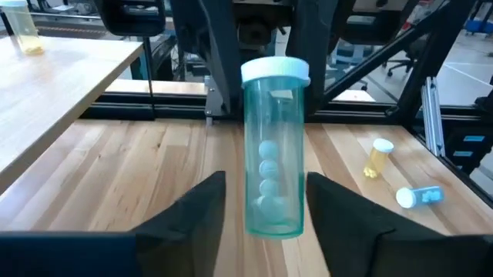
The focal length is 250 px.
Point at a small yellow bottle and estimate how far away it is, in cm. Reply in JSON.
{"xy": [382, 148], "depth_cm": 35.6}
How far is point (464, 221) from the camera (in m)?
0.330
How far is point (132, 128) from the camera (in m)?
0.455
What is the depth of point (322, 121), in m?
0.520
